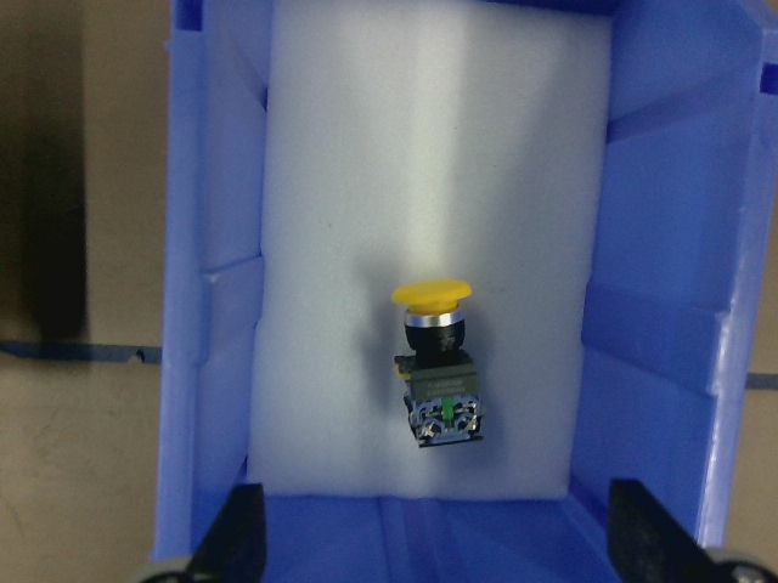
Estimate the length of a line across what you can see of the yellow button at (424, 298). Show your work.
Actual span ≈ 3.6 cm
Endpoints: (394, 301), (470, 294)
Apparent span = √((470 - 394)² + (301 - 294)²) = 76 px
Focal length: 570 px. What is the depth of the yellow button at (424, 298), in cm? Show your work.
Distance from the camera = focal length × actual span / apparent span = 570 × 3.6 / 76 = 27.0 cm
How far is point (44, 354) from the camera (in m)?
0.31
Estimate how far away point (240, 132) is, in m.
0.22
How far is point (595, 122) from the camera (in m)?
0.29
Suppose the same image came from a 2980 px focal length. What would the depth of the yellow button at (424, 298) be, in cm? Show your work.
Distance from the camera = focal length × actual span / apparent span = 2980 × 3.6 / 76 = 141.2 cm
